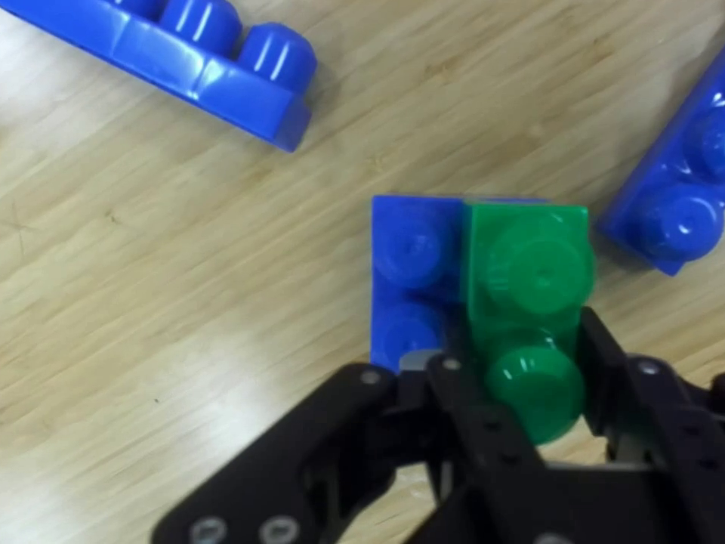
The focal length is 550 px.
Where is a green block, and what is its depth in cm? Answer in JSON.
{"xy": [529, 255], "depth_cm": 13.8}
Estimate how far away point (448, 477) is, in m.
0.11
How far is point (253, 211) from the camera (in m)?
0.23
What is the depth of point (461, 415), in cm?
10.0
